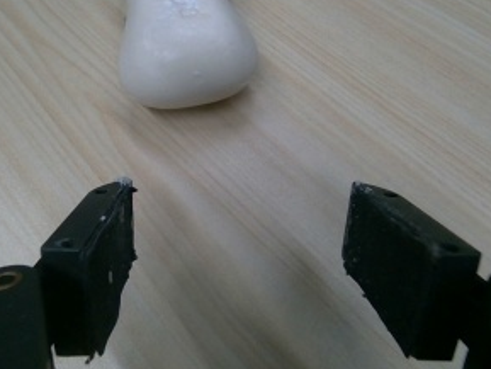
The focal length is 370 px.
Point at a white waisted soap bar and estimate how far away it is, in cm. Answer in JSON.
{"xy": [187, 55], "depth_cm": 12.4}
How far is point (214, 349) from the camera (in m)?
0.115
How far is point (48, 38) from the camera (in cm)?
16.7
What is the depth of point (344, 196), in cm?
13.3
